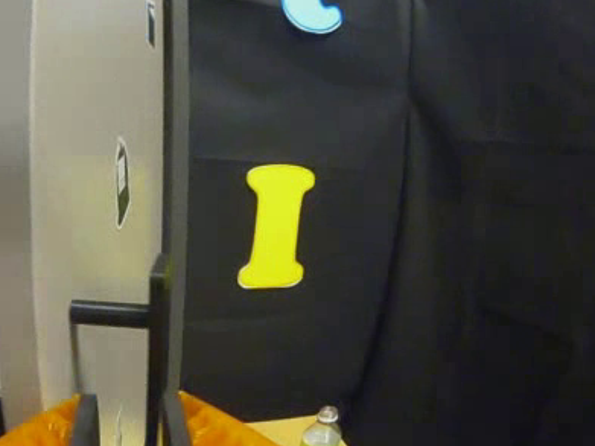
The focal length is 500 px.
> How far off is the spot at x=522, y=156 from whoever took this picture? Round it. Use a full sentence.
In this image, the depth of the spot at x=522, y=156 is roughly 93 centimetres.
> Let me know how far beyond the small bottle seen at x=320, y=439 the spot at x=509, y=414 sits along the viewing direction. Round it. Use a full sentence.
The depth gap between the small bottle seen at x=320, y=439 and the farther spot at x=509, y=414 is 22 centimetres.
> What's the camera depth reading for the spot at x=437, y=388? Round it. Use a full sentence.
The photo places the spot at x=437, y=388 at a depth of 107 centimetres.
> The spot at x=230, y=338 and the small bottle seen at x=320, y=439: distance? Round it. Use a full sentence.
The small bottle seen at x=320, y=439 lies at a distance from the spot at x=230, y=338 of about 44 centimetres.
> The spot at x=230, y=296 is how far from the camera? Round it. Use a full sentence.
From the viewpoint of this photo, the spot at x=230, y=296 is 105 centimetres away.
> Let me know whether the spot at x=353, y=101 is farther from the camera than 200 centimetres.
No.
